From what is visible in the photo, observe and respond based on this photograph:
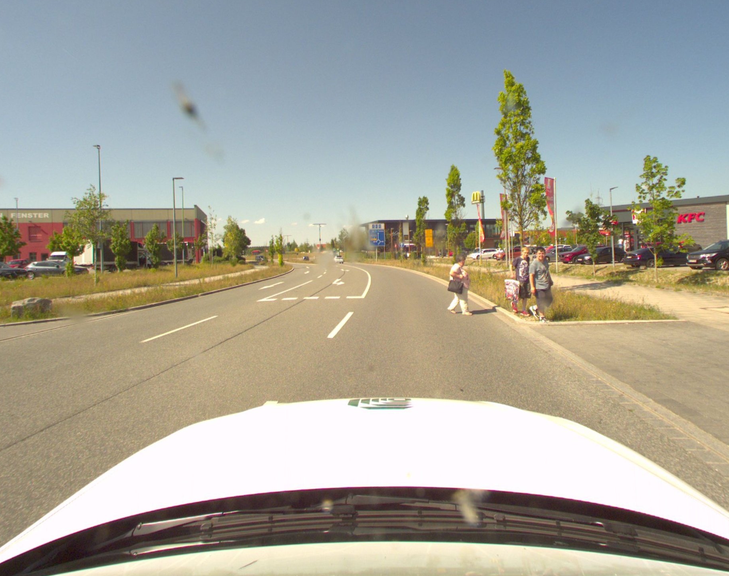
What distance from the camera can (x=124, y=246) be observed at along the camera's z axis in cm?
3365

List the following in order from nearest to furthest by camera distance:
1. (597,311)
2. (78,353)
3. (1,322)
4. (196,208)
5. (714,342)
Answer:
(714,342)
(78,353)
(597,311)
(1,322)
(196,208)

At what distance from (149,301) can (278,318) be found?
7.37 metres

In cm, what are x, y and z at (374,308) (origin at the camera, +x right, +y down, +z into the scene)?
(29, 53, 1059)

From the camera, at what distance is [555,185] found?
85.8 ft

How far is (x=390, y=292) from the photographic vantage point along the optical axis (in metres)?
14.9

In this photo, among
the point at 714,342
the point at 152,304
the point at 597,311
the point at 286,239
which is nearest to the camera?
the point at 714,342

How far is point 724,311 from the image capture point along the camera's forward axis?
7.87 metres

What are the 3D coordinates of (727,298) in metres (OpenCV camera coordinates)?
(8.93, 0.25, 9.38)

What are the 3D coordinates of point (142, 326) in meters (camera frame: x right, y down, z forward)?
(-5.30, 0.87, 9.51)

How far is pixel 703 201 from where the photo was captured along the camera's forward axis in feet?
139

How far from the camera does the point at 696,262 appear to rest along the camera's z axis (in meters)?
21.4

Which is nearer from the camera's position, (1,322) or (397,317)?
(397,317)

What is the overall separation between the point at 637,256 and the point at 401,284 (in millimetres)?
18031

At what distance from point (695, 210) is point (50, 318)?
191ft

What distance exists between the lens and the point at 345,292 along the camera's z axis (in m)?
15.4

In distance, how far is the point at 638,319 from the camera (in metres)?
7.55

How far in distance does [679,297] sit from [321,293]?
1105cm

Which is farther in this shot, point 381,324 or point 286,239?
point 286,239

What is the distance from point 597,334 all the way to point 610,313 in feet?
6.02

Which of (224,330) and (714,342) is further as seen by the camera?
(224,330)

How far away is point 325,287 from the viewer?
1776 centimetres

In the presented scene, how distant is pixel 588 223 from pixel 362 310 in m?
19.0
